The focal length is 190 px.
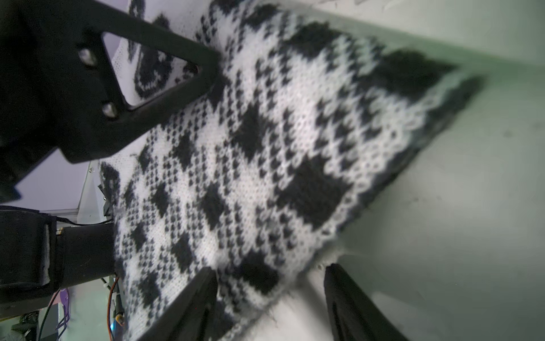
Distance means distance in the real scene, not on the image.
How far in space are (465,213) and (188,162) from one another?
146 millimetres

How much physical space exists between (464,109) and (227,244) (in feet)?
0.397

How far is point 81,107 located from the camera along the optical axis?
9.1 cm

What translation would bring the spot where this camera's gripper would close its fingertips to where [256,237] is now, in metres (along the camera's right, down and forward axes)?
(-0.007, -0.018, 0.004)

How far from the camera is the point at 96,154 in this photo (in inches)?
3.96

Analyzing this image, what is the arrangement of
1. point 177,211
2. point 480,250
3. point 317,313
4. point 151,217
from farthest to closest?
point 151,217 → point 177,211 → point 317,313 → point 480,250

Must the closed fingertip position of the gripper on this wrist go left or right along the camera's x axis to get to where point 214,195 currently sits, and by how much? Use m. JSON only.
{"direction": "left", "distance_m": 0.034}

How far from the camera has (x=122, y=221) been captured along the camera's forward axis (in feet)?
0.620

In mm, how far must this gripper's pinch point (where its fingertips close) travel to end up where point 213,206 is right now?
51

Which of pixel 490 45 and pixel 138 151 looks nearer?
pixel 490 45

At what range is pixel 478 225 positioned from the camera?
0.067 m

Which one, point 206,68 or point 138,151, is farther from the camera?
point 138,151

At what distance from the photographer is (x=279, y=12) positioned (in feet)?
0.330

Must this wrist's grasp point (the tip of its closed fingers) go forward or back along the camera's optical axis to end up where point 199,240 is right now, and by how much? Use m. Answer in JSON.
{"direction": "forward", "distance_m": 0.028}

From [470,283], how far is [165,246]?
170 millimetres

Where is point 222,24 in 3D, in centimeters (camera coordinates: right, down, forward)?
(-2.9, -8.4, 12.0)

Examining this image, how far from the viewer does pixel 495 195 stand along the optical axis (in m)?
0.065

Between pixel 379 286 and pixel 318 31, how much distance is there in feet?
0.358

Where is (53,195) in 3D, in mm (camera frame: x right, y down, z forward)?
(-540, 64, 476)

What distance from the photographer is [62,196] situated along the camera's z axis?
0.489 metres

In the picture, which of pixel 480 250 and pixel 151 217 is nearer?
pixel 480 250

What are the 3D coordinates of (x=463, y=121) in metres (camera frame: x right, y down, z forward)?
(0.073, -0.016, 0.071)

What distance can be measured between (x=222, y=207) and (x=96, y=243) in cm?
22.9

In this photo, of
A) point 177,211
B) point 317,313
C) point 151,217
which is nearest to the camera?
point 317,313

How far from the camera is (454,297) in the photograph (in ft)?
0.226

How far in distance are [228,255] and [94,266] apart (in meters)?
0.230

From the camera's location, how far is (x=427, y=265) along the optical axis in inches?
2.91
